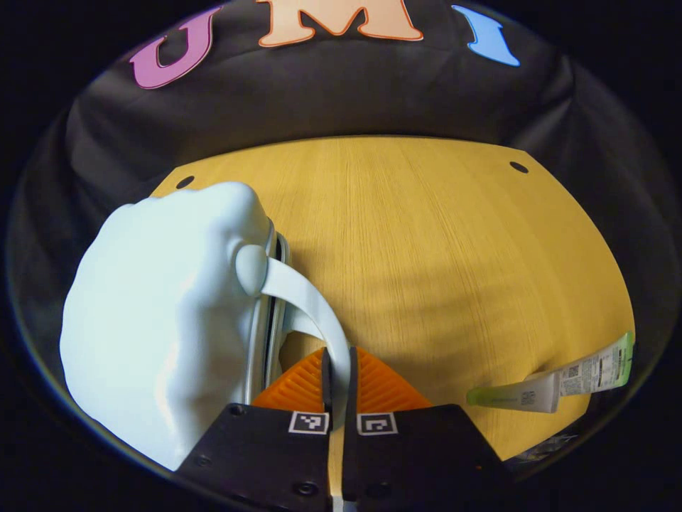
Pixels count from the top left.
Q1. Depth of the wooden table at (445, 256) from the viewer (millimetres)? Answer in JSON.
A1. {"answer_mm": 260}

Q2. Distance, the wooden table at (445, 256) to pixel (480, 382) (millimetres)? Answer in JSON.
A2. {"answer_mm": 174}

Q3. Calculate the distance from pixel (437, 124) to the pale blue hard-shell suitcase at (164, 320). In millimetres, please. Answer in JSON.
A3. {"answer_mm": 631}

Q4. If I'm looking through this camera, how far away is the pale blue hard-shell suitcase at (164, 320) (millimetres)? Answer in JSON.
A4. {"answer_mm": 94}

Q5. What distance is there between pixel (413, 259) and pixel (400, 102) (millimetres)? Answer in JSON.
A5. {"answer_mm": 423}

